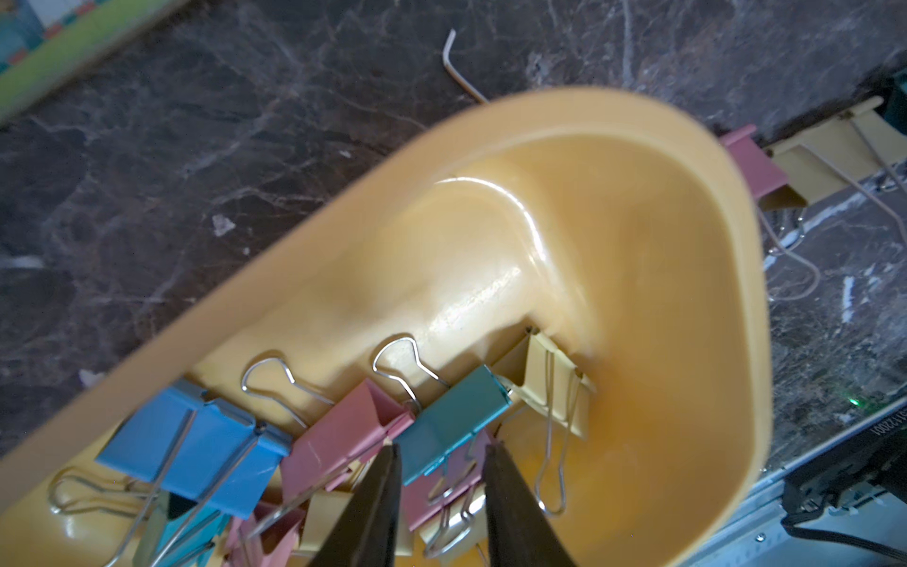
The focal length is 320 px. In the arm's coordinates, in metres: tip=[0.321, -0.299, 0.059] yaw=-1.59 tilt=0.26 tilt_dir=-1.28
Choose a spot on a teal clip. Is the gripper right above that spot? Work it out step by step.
Teal clip: pixel (451, 422)
Going straight down, the gripper lands at: (419, 375)
Offset right in the image ≈ 0.010 m
Offset up in the image ≈ -0.014 m
Image right, in the arm's axes = (cos(yaw), sin(yaw)) = (cos(-1.59), sin(-1.59)) = (-0.019, -1.000)
Image up, in the arm's axes = (-sin(yaw), cos(yaw)) = (1.000, -0.019)
Move = offset right * image right + offset up * image up = 0.010 * (-0.019, -1.000) + (-0.014) * (1.000, -0.019) = (-0.014, -0.010) m
Target = tip + move = (0.321, -0.299) + (-0.014, -0.010) = (0.307, -0.309) m
Distance to move = sqrt((-0.014)^2 + (-0.010)^2) = 0.017 m
Lined up (within 0.02 m)? 0.017 < 0.02, so yes
